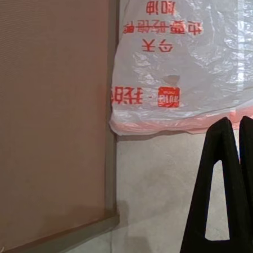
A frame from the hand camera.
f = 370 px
Input: In this picture, how far from the camera is point (60, 66)? In centimetres, please.
Output: Around 44.7cm
Input: Which is closer: point (112, 19), point (177, 24)?
Output: Point (177, 24)
Input: What's the distance to point (157, 105) from the camera position? In centimetres, please.
Output: Around 59.8cm
Input: What is the distance between the camera and point (151, 183)? In centimetres, please.
Output: Around 65.5cm
